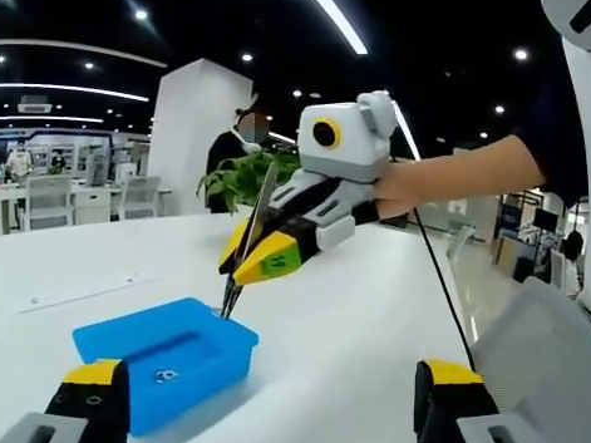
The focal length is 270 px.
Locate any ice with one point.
This photo doesn't show any ice.
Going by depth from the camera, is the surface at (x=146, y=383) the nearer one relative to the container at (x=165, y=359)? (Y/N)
Y
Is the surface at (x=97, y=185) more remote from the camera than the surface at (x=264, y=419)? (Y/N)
Y
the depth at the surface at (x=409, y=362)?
12.1 inches
